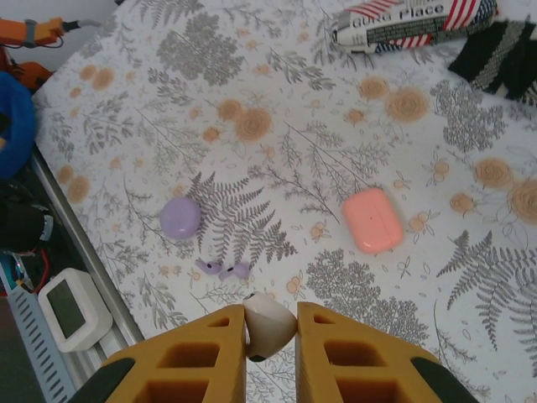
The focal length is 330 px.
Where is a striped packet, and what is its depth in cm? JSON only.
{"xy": [375, 25], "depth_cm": 34.6}
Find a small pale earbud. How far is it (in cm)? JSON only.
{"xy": [271, 323], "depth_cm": 8.6}
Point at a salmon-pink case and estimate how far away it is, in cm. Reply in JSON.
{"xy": [375, 228], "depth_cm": 30.0}
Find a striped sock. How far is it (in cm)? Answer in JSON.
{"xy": [497, 60], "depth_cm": 32.3}
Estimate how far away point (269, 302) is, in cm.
8.9
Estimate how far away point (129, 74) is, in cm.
49.8
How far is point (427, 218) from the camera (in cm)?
30.8
